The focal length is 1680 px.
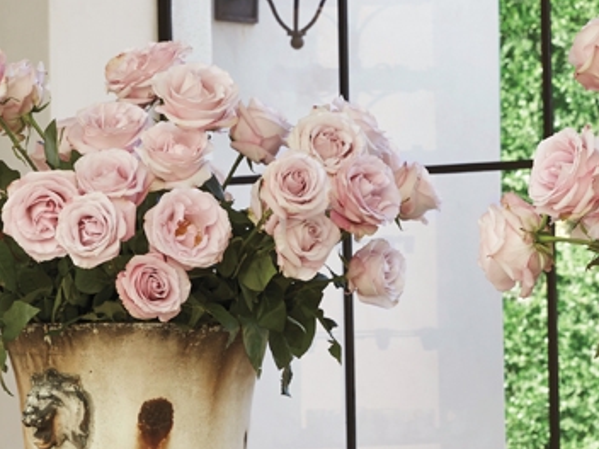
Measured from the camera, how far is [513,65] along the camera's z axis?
3.03m

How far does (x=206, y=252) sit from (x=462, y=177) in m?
1.31

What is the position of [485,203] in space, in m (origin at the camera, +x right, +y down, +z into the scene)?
(0.30, -0.03, 2.74)

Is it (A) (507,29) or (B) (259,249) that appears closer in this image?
(B) (259,249)

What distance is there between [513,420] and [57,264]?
1.57 metres

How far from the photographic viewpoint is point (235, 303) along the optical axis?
1585 millimetres

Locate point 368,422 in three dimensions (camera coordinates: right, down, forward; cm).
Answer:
(12, 33, 280)

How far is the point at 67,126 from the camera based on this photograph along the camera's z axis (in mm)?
1658

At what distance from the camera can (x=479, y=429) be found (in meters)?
2.76

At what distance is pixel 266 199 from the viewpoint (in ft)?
4.98

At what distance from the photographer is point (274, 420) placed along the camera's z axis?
9.58 ft

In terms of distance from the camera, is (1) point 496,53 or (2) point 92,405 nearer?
(2) point 92,405

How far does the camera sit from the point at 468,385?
2.77 metres

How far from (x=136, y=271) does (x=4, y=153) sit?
1.42m

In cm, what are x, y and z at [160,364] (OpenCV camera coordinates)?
(-13, 13, 156)

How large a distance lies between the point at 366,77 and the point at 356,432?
1.97ft

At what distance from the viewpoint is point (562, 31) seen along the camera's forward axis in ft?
27.5

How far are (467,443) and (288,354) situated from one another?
1210 mm

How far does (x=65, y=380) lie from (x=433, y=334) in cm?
128

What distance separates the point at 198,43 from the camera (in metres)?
3.04
